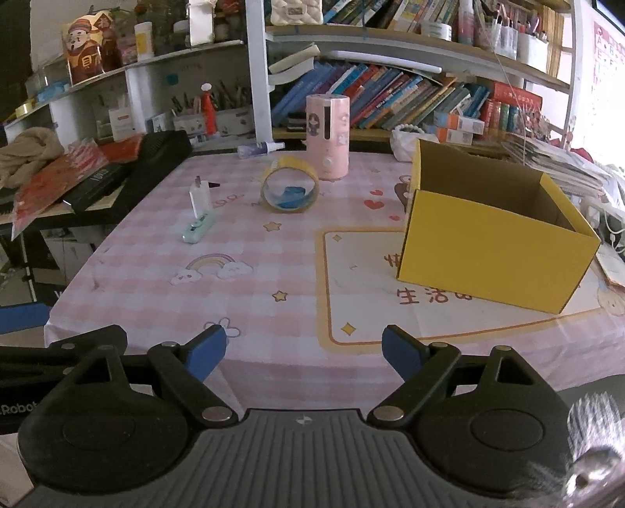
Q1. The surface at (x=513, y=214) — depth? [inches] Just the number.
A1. 9.0

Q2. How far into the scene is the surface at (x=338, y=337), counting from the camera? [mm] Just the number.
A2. 275

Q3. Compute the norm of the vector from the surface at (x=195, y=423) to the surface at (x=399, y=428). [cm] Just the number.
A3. 4.3

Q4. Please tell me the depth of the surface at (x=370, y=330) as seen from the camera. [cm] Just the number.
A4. 28.1

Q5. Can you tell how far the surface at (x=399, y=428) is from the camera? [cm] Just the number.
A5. 5.2

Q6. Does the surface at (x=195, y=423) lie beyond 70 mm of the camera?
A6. No

